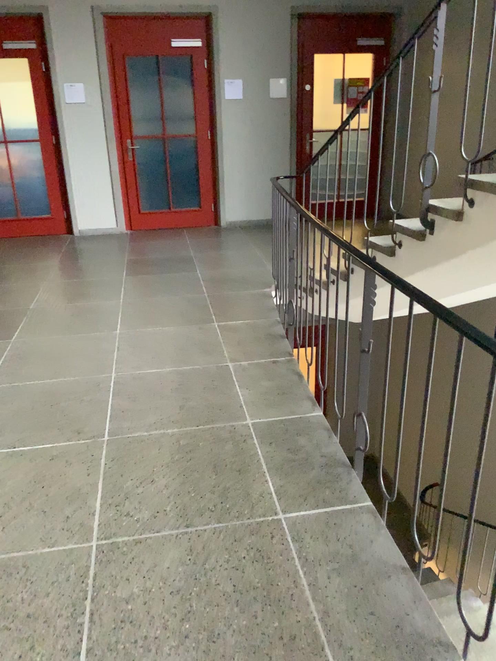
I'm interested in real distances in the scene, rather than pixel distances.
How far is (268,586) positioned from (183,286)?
10.6ft

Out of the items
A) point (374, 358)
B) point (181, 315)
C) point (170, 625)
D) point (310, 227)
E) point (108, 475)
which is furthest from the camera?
point (181, 315)

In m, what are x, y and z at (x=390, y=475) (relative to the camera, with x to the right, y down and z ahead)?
(0.50, 0.53, 1.92)

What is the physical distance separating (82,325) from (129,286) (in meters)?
0.90

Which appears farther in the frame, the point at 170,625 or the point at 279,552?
the point at 279,552

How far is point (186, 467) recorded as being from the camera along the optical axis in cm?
237

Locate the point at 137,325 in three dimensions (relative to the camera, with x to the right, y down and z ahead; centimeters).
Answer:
(-78, 1, 389)

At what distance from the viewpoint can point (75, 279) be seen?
196 inches

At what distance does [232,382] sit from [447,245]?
4.49 ft

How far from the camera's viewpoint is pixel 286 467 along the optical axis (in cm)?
235

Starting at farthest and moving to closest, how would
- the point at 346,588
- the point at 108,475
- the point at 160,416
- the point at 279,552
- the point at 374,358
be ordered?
the point at 160,416, the point at 108,475, the point at 374,358, the point at 279,552, the point at 346,588

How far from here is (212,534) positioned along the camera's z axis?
1989mm

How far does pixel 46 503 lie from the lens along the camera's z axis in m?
2.16

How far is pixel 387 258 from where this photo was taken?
3.33m

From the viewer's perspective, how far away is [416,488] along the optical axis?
5.80 feet

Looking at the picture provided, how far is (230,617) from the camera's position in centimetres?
166

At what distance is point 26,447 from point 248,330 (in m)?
1.70

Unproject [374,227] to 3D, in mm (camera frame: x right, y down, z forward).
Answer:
(777, -585, 3340)

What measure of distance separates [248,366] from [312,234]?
2.85 ft

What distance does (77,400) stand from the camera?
291cm

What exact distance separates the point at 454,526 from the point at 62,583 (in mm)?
1251

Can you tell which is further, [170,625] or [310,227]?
[310,227]

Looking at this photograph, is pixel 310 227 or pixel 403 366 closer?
pixel 403 366
